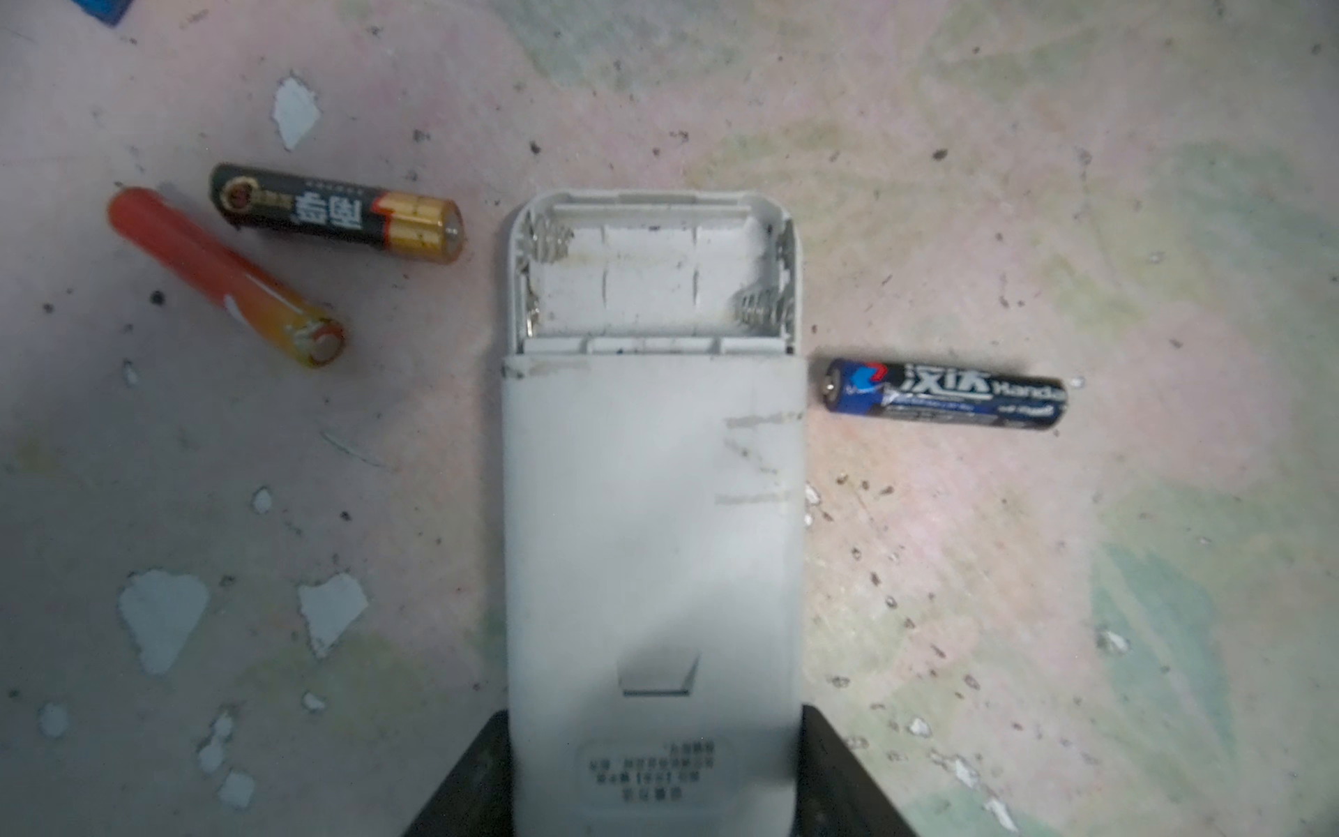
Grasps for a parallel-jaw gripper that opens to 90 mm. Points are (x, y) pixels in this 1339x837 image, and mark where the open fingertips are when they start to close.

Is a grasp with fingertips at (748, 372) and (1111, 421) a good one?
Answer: Yes

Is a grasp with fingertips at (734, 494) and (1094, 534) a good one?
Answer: No

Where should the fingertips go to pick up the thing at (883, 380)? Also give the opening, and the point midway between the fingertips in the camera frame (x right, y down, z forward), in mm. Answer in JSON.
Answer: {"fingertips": [[920, 483], [939, 307]], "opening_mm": 33, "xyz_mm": [56, -11, 93]}

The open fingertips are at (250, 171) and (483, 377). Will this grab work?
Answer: No

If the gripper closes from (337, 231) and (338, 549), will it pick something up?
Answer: No

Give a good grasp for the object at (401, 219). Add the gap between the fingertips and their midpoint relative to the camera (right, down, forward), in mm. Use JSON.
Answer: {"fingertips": [[286, 423], [314, 128]], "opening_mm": 55, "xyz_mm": [-70, -34, 93]}

